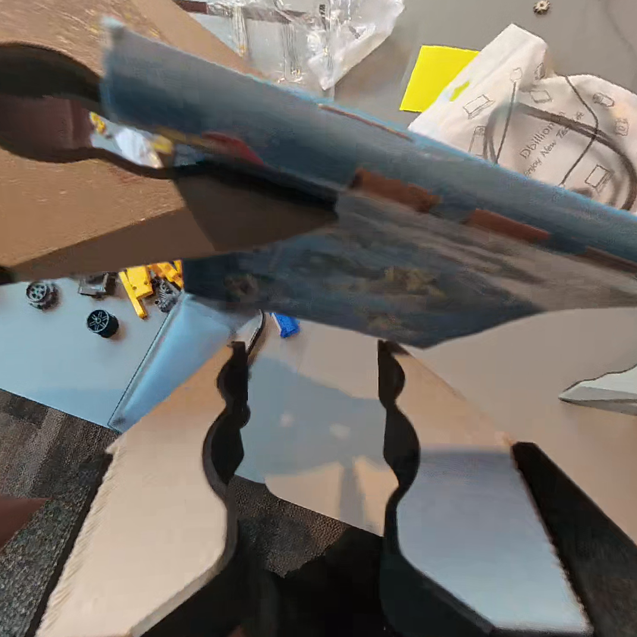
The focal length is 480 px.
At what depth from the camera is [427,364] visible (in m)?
0.430

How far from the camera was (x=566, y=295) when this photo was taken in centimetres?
11.8

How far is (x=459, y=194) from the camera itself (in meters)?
0.071

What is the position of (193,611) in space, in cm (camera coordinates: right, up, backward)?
(-1.7, -4.1, -6.0)

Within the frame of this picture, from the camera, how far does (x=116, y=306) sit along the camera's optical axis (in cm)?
60.7

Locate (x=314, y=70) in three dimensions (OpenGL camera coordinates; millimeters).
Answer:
(-5, 288, -642)

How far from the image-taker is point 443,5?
0.568 m

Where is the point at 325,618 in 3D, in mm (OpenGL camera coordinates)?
(10, -432, -619)

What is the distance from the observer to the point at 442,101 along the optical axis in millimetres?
510

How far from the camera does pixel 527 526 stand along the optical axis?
0.073m

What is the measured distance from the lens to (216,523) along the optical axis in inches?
2.86

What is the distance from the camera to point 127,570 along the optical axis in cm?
6.4
